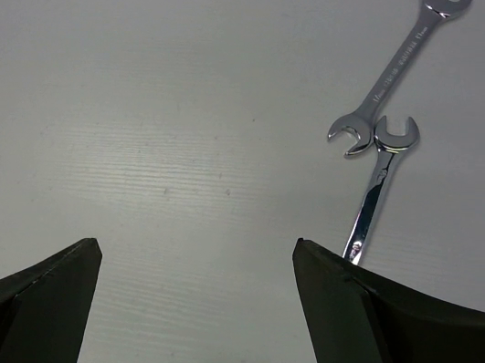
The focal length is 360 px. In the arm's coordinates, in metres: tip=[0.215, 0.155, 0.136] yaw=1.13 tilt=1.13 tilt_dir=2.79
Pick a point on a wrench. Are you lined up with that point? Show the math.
Wrench: pixel (437, 9)
Going straight down, the gripper lands at: (230, 269)
Error right in the picture ≈ 0.180 m
Error up in the picture ≈ 0.210 m
Picture right, in the arm's axes = (cos(yaw), sin(yaw)) = (cos(1.13), sin(1.13)) = (0.427, 0.904)
Picture up, in the arm's axes = (-sin(yaw), cos(yaw)) = (-0.904, 0.427)
Move = error right * picture right + error up * picture up = 0.180 * (0.427, 0.904) + 0.210 * (-0.904, 0.427) = (-0.113, 0.252) m
New position = tip + move = (0.215, 0.155) + (-0.113, 0.252) = (0.102, 0.407) m
Length of the move = sqrt((-0.113)^2 + 0.252^2) = 0.276 m
Lined up (within 0.02 m)? 0.276 >= 0.02, so no
